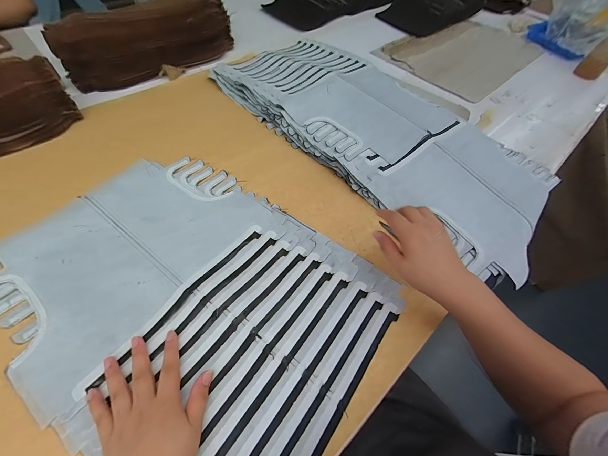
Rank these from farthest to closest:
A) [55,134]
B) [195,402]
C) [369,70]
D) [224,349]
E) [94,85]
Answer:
[369,70] > [94,85] > [55,134] > [224,349] > [195,402]

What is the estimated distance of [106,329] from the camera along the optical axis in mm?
322

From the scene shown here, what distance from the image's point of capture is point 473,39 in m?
0.950

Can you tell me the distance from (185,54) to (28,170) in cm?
43.6

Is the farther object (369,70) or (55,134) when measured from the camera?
(369,70)

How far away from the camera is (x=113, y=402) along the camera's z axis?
276mm

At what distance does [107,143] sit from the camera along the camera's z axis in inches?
21.80

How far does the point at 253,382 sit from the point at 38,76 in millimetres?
653

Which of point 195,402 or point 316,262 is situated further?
point 316,262

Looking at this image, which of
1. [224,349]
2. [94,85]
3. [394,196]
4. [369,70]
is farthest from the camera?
[369,70]

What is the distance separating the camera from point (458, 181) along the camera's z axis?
47.6 cm

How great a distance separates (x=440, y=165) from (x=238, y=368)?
479mm

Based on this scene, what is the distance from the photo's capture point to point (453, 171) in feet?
1.593

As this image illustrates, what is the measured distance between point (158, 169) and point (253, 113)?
0.838ft

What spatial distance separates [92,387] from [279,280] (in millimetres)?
244

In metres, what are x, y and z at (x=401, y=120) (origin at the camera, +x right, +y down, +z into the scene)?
(0.204, -0.224, 0.532)

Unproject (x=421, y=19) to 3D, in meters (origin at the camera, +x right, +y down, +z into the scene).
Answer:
(0.433, -0.767, 0.939)

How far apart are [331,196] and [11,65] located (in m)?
0.607

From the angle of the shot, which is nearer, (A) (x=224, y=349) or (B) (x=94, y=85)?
(A) (x=224, y=349)

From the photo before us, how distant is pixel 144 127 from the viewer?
23.52 inches

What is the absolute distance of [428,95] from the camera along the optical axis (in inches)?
27.58

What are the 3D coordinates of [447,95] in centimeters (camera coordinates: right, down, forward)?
(39.3, -36.3, 69.9)

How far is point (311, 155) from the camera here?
1.739 ft
